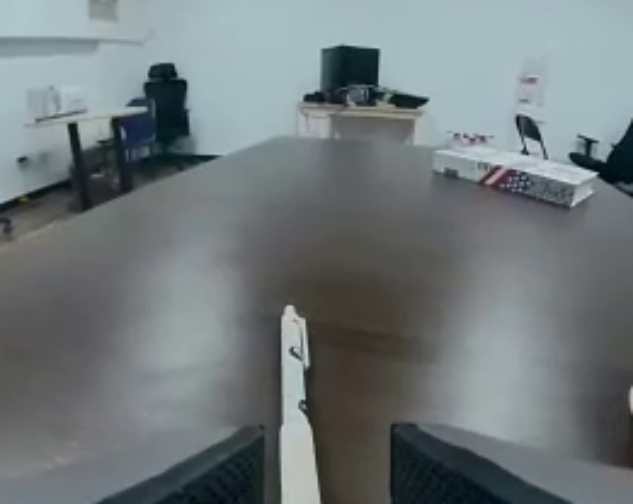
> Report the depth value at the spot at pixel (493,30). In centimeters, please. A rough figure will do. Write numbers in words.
two hundred ninety-two centimetres
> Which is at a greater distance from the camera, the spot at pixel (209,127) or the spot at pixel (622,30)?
the spot at pixel (209,127)
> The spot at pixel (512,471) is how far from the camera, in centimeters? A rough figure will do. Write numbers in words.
six centimetres
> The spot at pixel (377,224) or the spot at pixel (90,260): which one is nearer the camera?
the spot at pixel (90,260)
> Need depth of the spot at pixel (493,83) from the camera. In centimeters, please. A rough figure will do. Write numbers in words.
three hundred eleven centimetres
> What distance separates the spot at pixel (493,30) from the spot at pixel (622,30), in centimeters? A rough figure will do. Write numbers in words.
one hundred thirty-one centimetres
